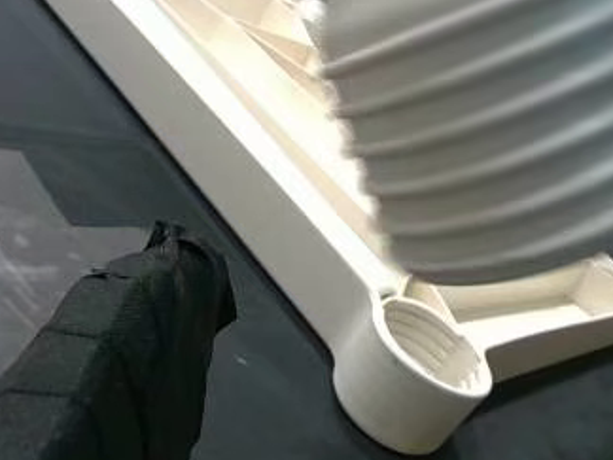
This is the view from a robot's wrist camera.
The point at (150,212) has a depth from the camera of 36.1 centimeters.
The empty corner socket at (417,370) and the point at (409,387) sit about 0.7 centimeters from each other.
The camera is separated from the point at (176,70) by 42.5 centimeters.
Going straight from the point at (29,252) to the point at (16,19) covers 21.8 centimeters.
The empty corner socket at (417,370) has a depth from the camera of 28.9 centimeters.
